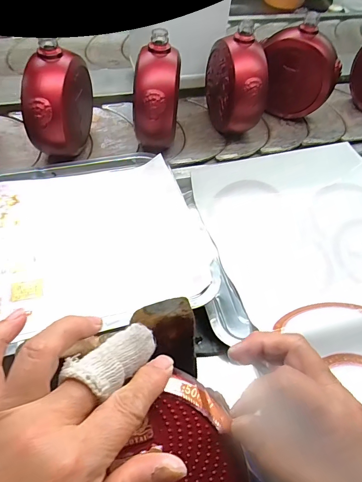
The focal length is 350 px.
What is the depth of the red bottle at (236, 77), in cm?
55.3
